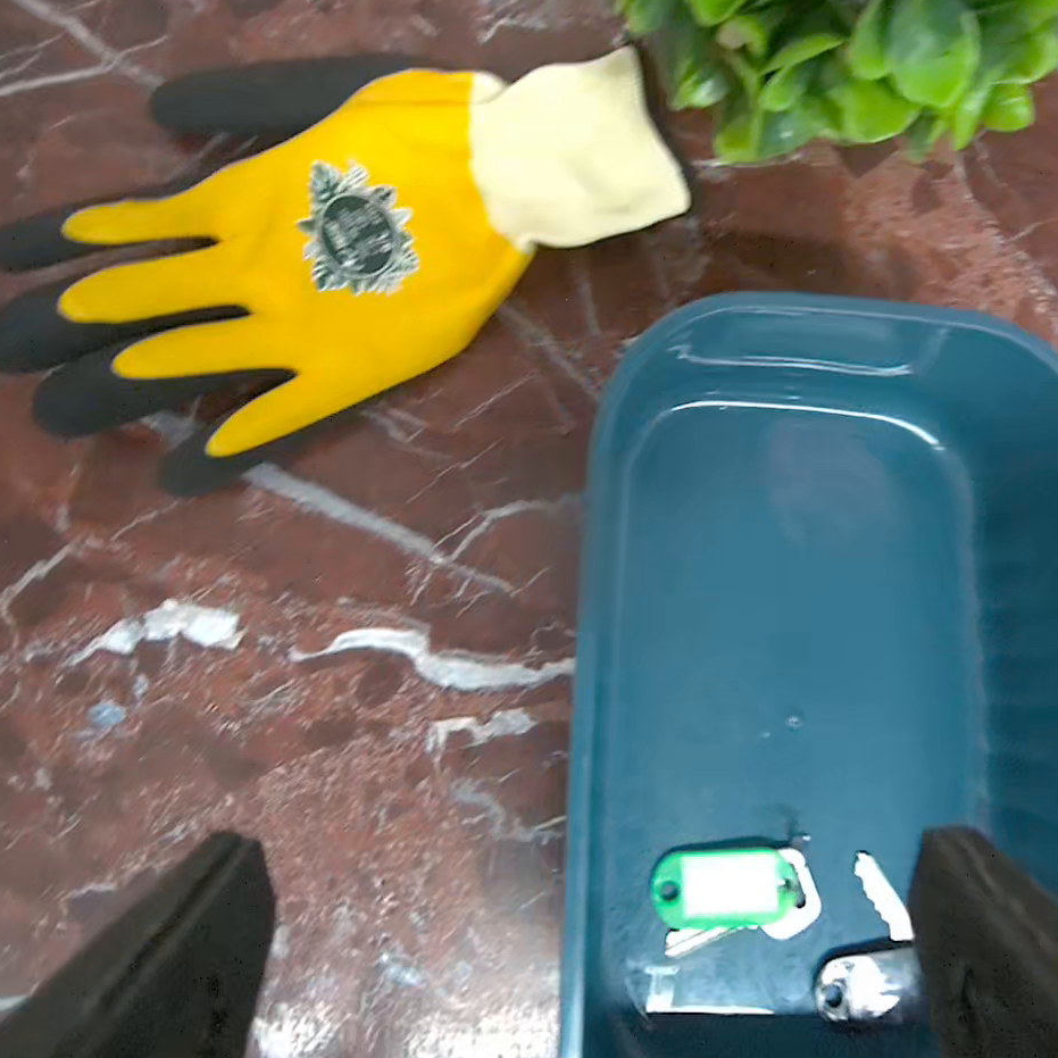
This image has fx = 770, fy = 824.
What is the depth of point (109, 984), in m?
0.069
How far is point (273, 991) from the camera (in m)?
0.243
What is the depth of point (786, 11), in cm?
19.8
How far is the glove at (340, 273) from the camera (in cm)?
27.1
